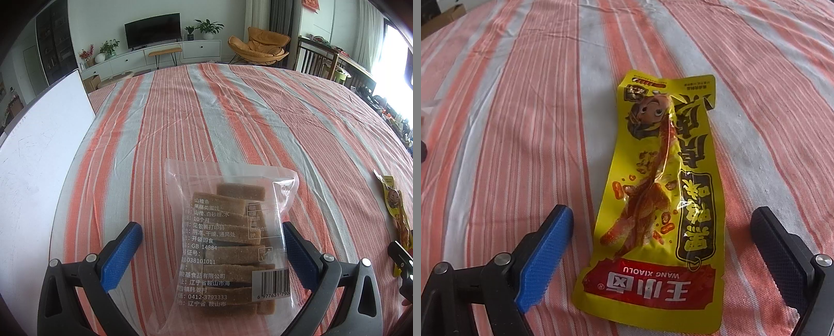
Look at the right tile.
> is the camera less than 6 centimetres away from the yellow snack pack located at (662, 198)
Nope.
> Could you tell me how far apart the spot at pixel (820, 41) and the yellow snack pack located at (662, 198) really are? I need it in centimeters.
27.7 centimetres.
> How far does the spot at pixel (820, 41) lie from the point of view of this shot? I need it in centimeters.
18.9 centimetres.
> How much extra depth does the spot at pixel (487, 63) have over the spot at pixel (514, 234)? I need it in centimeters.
10.3 centimetres.
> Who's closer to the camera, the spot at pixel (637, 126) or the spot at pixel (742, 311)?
The spot at pixel (742, 311).
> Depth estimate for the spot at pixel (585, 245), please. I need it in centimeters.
11.5 centimetres.
